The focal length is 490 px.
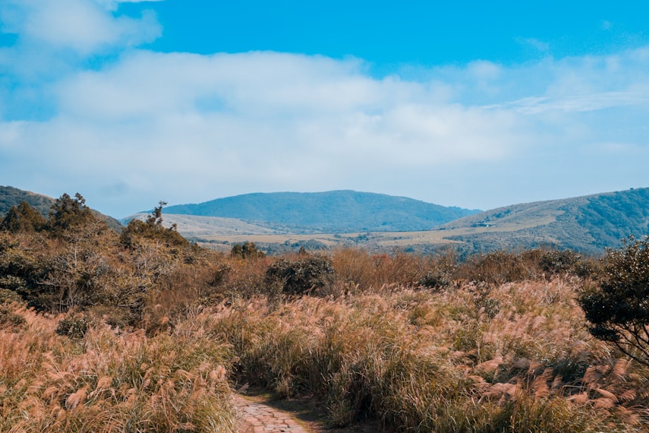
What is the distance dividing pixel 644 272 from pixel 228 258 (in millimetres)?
18444

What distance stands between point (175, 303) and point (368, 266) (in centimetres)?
670

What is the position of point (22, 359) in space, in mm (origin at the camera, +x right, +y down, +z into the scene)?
(-4301, 2040, 7079)

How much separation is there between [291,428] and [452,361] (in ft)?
8.22

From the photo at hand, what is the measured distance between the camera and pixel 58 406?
16.7 feet

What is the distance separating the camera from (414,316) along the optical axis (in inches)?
414

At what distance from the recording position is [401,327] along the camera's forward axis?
829 centimetres

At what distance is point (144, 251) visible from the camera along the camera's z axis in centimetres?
2165

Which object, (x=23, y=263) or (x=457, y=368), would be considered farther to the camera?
(x=23, y=263)

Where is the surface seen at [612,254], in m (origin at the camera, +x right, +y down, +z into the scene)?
(3.75, 0.49, 6.27)

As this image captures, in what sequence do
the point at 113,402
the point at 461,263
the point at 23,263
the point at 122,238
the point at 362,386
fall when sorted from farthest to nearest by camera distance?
the point at 122,238
the point at 461,263
the point at 23,263
the point at 362,386
the point at 113,402

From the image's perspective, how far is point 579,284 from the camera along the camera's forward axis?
13433 mm

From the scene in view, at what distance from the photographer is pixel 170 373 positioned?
671 centimetres

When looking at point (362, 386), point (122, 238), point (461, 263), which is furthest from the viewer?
point (122, 238)

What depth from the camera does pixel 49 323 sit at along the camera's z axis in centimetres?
1106

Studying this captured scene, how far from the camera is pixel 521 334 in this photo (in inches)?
295

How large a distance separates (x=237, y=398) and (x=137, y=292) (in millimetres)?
9714

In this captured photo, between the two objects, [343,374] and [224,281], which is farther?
[224,281]

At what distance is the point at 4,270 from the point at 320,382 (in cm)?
1334

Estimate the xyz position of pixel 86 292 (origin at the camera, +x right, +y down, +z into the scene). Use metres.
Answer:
(-7.41, 2.39, 15.45)

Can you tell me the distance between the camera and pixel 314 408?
777 cm

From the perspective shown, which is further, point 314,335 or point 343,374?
point 314,335

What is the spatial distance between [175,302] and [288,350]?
6.88 meters
